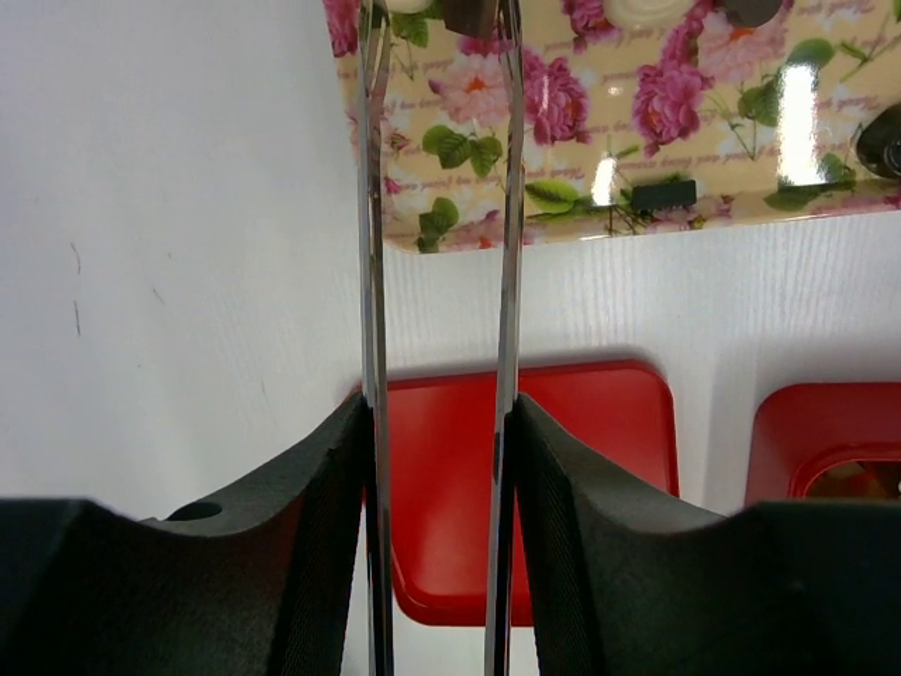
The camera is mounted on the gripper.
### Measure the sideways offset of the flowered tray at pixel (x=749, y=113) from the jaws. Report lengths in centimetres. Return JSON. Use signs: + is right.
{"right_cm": 12.8}

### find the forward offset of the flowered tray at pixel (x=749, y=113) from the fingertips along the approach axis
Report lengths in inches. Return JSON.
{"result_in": 5.3}

